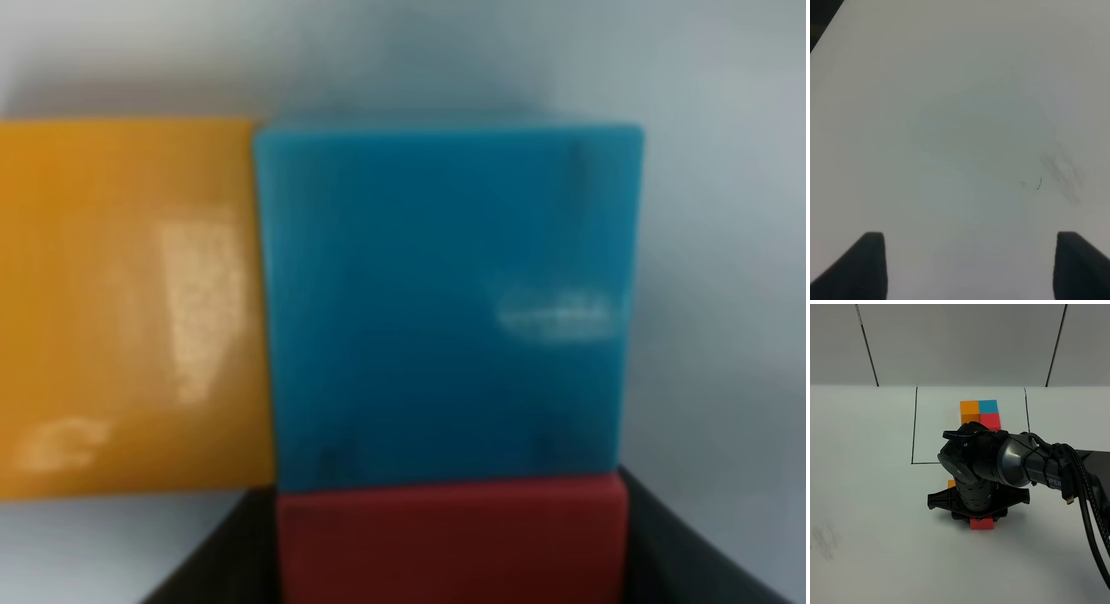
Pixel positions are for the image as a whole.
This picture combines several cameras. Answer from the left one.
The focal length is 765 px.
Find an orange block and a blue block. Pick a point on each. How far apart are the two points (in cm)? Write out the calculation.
Orange block: pixel (132, 304), depth ~ 8.7 cm
Blue block: pixel (449, 295), depth ~ 8.6 cm
Difference in the image plane ~ 3.6 cm
Depth difference = 8.7 - 8.6 = 0.1 cm
Distance = sqrt(difference in the image plane**2 + depth difference**2) = sqrt(3.6**2 + 0.1**2) = 3.6 cm
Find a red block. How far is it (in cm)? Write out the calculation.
Pixel: (451, 541)
Opposite edges: (279, 538), (625, 538)
Apparent span = 625 - 279 = 346 px
Physical span ~ 4.2 cm
Depth = focal length * physical span / apparent span = 765 * 4.2 / 346 = 9.3 cm
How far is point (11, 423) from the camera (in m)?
0.088
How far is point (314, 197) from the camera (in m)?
0.082
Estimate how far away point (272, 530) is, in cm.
9.7
